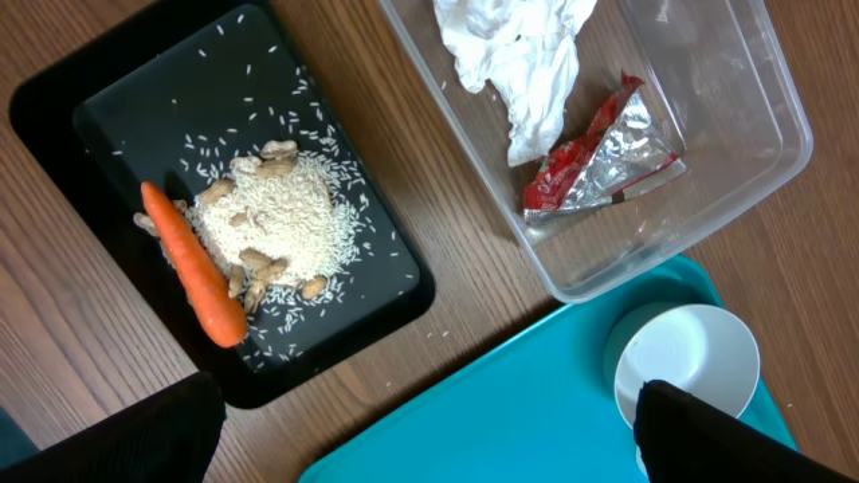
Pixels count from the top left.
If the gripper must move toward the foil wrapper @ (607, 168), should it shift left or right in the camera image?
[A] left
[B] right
B
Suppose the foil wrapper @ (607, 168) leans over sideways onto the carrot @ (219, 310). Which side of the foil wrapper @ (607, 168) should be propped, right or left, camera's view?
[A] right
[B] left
B
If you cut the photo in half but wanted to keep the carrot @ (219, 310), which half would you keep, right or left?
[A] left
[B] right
A
